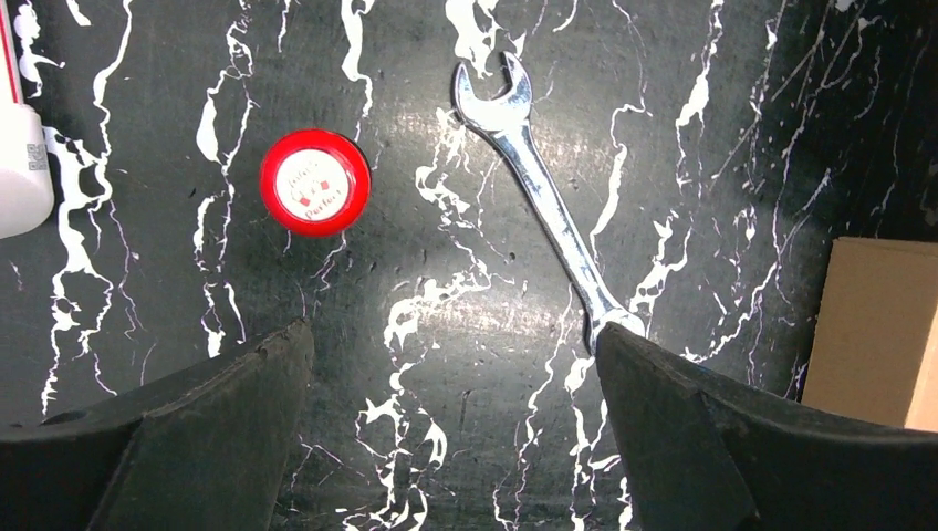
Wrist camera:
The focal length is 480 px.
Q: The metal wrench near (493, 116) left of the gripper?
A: no
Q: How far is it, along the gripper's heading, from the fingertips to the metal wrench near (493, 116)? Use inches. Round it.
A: about 5 inches
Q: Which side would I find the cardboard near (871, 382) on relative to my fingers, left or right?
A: right
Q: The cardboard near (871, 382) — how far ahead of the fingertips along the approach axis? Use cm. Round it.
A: about 4 centimetres
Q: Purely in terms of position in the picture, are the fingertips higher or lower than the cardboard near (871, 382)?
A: higher
